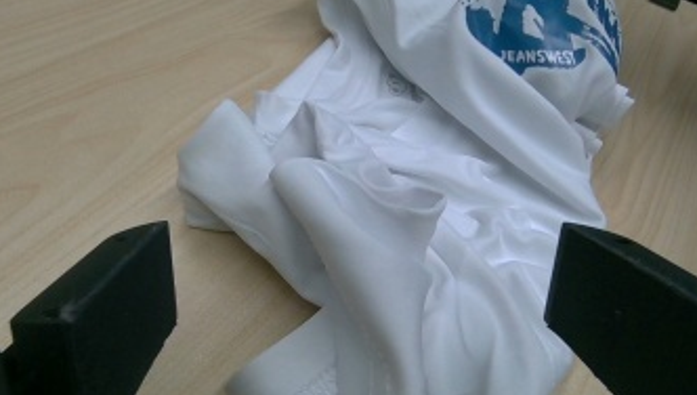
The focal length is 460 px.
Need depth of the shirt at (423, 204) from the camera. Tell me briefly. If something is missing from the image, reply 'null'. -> About 11.0cm from the camera.
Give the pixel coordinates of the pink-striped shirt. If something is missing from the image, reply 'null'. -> null
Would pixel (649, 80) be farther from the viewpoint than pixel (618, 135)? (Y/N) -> Y.
